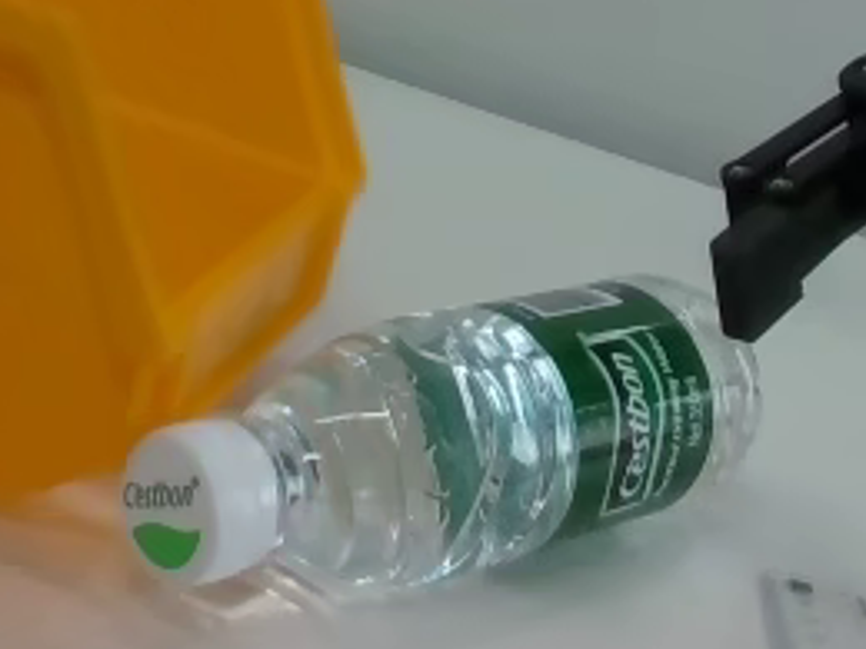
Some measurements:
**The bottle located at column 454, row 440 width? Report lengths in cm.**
About 5.9 cm, judging by the image.

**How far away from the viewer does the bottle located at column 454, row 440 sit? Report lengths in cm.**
About 44.7 cm from the camera.

